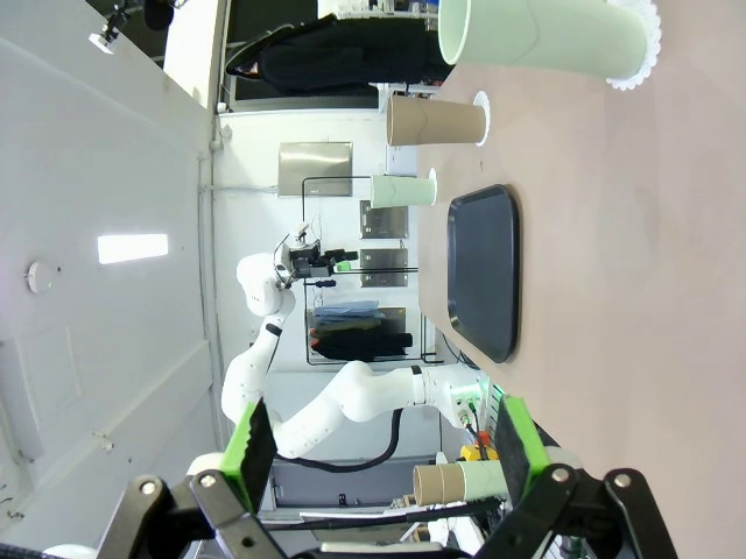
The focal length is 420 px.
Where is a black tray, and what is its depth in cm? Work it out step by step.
Location: (484, 270)
Edges: (484, 189), (484, 353)
Span in the image = 353 - 189 = 164 px
Physical span ≈ 26.5 cm
Depth = focal length * physical span / span in the image = 420 * 26.5 / 164 = 67.9 cm
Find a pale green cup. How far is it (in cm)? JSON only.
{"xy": [542, 35], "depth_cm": 24.4}
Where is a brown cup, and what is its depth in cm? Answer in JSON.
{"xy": [434, 121], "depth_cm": 63.0}
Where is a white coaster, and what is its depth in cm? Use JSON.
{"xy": [646, 47], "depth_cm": 25.0}
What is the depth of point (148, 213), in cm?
278.8
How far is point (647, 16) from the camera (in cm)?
23.7
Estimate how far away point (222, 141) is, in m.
4.19
